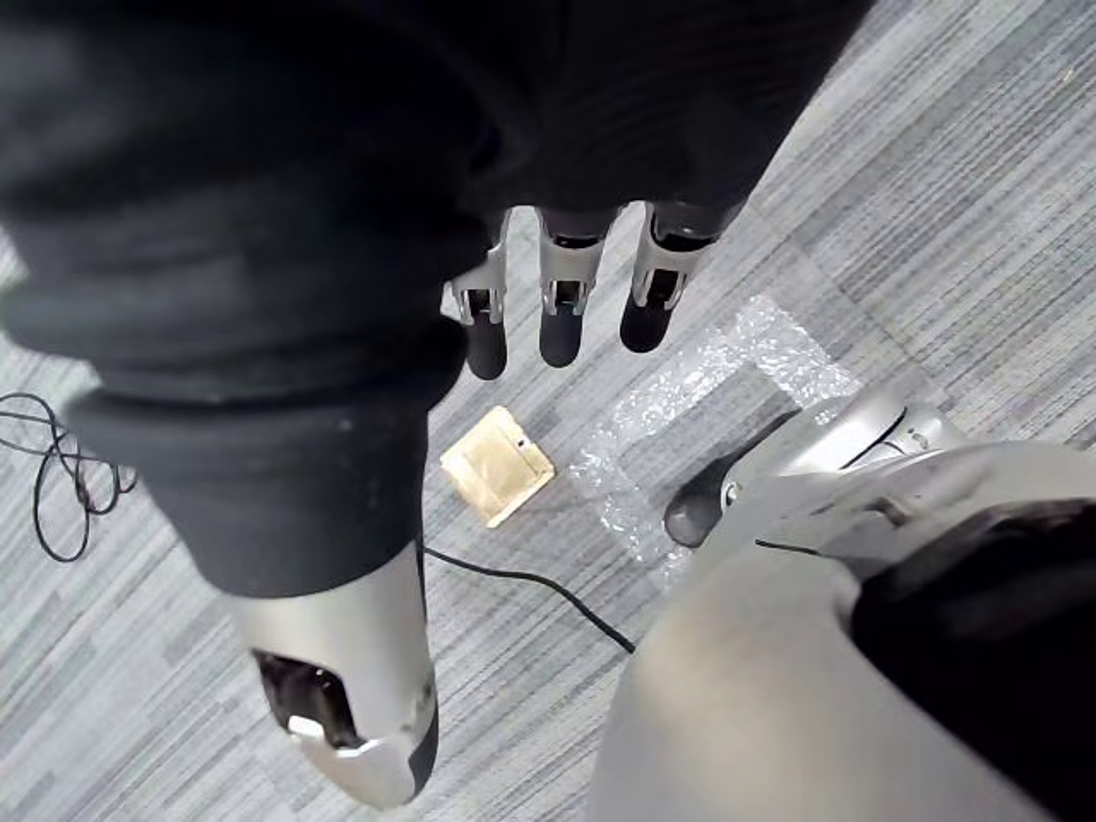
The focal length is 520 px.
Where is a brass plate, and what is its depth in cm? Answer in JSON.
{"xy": [497, 466], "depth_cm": 59.5}
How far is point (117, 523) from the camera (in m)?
0.755
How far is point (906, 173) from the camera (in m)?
0.497
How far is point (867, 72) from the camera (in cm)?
50.8
